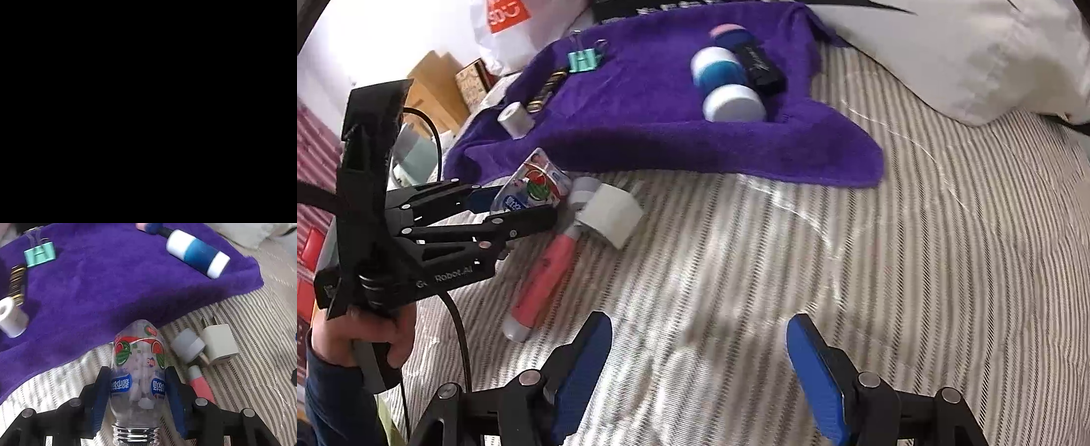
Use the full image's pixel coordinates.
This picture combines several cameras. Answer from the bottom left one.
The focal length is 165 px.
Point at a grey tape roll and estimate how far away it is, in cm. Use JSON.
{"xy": [187, 348], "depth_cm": 12.4}
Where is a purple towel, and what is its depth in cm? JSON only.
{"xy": [92, 277], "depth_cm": 17.8}
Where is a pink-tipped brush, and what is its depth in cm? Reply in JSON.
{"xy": [151, 225], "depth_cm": 22.1}
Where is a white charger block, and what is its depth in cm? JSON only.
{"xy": [219, 346], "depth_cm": 12.0}
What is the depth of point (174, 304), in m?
0.131
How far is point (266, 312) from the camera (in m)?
0.172
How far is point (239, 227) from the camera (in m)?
0.221
